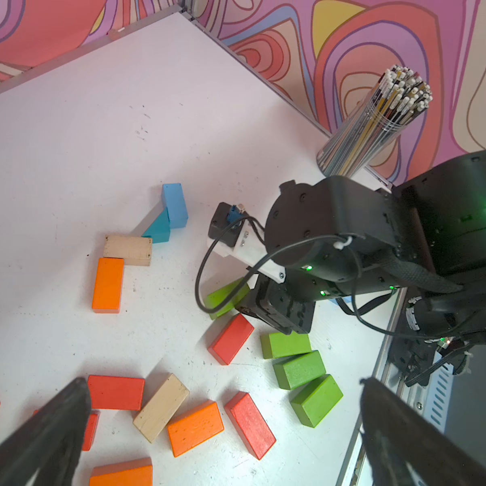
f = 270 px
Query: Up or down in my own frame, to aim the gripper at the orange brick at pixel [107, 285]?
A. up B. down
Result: B
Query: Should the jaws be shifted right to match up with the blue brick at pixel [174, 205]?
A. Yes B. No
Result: B
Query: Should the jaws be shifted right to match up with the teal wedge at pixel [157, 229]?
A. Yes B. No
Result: B
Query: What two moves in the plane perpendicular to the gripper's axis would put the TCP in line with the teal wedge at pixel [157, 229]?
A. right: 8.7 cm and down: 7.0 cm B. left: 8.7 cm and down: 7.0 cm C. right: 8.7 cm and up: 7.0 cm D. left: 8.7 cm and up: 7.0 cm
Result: B
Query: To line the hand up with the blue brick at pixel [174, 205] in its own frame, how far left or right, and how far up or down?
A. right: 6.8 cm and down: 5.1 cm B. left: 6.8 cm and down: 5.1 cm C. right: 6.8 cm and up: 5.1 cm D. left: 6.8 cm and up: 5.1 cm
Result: B
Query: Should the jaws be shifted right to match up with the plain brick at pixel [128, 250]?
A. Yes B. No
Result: B
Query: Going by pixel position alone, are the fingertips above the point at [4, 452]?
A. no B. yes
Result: B
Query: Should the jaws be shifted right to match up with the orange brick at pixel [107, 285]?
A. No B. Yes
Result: A
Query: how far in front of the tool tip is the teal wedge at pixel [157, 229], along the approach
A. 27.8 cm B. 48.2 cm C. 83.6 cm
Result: A
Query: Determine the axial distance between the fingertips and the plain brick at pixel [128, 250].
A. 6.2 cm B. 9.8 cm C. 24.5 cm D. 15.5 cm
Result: C
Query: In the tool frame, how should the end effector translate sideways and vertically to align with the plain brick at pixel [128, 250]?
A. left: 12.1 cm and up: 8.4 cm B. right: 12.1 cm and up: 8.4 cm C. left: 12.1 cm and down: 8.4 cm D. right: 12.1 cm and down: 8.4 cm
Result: C
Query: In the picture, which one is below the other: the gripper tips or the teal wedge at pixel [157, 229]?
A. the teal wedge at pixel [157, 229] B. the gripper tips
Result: B
